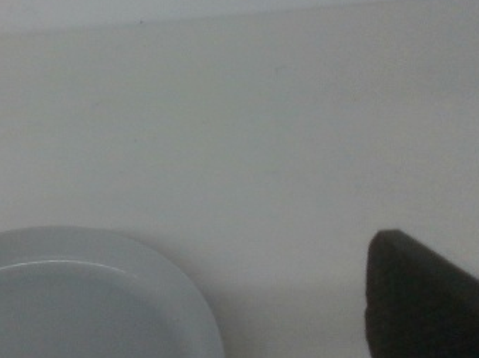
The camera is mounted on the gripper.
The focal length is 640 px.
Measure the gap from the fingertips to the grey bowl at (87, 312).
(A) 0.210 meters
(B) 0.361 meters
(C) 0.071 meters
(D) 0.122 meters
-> A
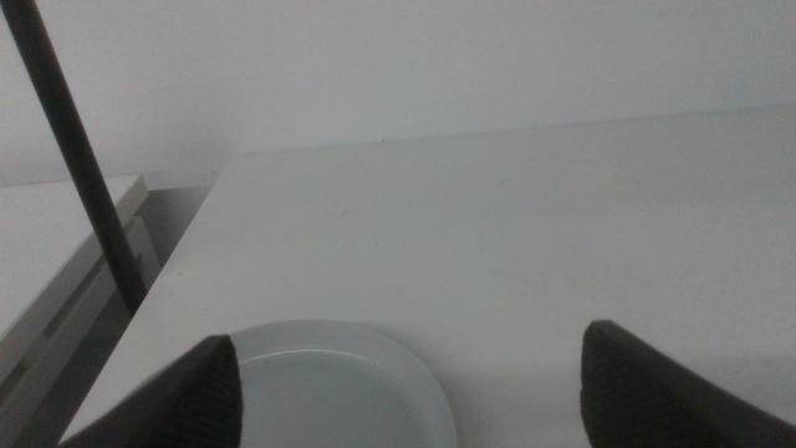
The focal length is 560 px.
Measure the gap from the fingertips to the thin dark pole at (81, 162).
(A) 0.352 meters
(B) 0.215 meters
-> A
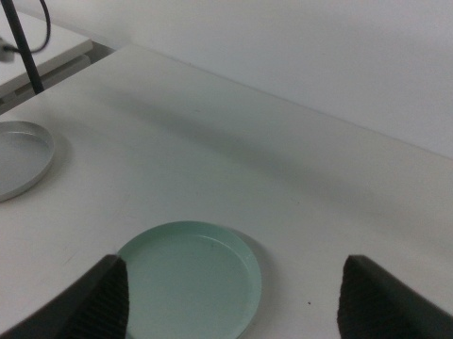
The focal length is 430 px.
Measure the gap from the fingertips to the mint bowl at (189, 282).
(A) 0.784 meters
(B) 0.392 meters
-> B
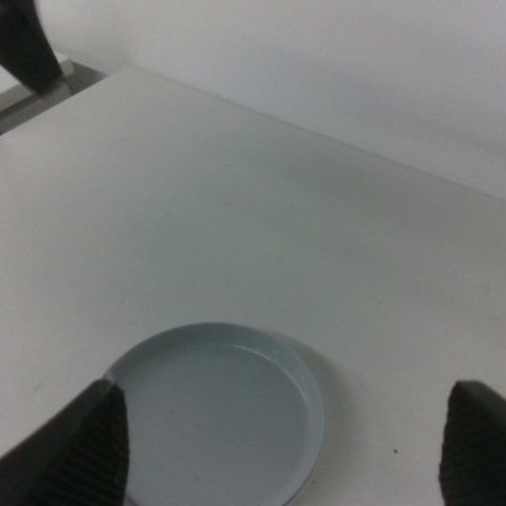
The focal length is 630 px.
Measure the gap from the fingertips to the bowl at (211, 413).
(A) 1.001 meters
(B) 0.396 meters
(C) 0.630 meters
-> B
